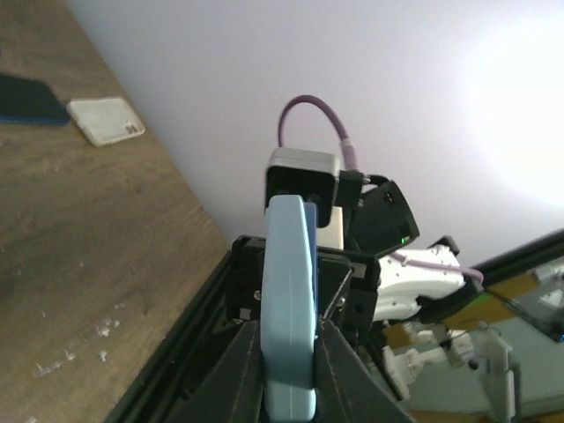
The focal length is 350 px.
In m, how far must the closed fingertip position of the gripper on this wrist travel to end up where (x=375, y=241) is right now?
0.21

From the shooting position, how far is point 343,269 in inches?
8.21

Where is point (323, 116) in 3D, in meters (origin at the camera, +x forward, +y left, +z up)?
(0.700, -0.078, 0.198)

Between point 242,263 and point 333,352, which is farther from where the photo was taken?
point 242,263

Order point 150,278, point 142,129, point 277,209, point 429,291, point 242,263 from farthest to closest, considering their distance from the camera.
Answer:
point 142,129, point 150,278, point 429,291, point 242,263, point 277,209

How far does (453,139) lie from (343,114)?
0.734ft

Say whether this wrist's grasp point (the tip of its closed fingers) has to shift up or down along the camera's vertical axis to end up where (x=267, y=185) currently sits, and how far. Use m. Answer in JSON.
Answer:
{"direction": "up", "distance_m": 0.052}

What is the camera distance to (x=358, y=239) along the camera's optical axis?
0.29 metres

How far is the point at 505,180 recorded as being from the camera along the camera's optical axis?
2.269 ft

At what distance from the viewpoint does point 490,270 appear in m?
0.75

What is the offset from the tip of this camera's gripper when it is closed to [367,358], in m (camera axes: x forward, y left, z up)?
(1.224, -0.315, -0.517)

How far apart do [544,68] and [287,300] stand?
0.76 metres

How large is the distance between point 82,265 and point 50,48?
1.264 ft

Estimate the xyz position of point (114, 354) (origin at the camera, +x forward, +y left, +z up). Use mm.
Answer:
(394, 198, -162)

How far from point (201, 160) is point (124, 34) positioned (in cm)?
30.0

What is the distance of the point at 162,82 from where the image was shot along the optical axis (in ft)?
2.39

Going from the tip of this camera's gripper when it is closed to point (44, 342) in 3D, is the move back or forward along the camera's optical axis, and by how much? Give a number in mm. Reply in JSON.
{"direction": "forward", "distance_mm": 240}

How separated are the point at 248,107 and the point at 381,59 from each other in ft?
0.91

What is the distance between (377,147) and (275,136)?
214 millimetres

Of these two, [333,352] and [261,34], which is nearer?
[333,352]

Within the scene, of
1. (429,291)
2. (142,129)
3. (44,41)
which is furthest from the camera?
(142,129)

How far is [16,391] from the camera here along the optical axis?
0.30 meters

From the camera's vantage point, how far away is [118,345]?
405mm

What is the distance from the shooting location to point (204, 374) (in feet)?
1.60

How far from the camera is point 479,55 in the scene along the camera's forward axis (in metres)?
0.62

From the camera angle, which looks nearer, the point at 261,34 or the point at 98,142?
the point at 98,142

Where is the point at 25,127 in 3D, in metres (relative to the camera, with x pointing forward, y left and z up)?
(0.440, 0.335, 0.112)
